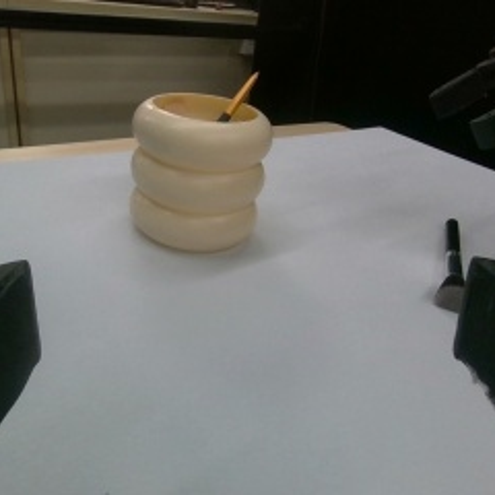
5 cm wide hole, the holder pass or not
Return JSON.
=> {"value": false}
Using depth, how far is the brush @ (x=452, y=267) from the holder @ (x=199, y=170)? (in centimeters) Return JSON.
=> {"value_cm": 21.2}
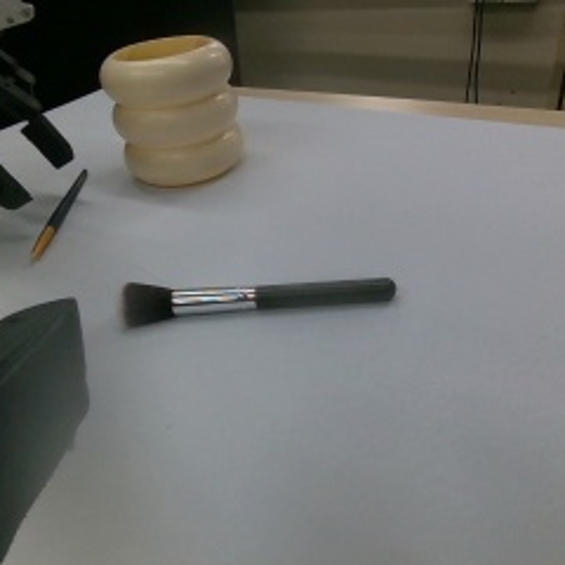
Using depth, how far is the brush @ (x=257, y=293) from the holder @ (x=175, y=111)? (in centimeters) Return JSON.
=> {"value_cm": 18.2}
